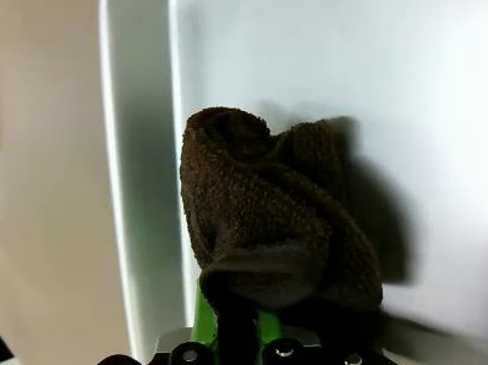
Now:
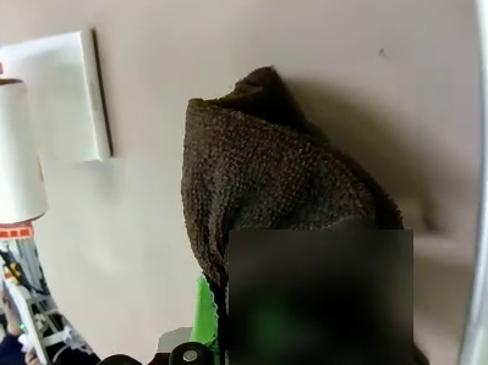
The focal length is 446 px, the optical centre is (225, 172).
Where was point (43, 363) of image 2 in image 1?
out of view
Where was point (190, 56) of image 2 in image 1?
[25, 81]
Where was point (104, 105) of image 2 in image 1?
out of view
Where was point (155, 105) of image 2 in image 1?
[11, 113]
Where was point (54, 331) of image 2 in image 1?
out of view
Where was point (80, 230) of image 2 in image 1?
out of view
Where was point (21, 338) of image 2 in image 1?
out of view
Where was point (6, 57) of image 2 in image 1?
out of view
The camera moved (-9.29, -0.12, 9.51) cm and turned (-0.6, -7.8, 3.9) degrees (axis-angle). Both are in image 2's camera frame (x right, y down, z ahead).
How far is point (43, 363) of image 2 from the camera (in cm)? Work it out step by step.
Same point in image 1: out of view, so can't triangulate
Estimated depth ≈ 199.8 cm
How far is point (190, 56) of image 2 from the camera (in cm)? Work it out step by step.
Same point in image 1: (25, 81)
Lens distortion: too large to triangulate
Estimated depth ≈ 23.1 cm
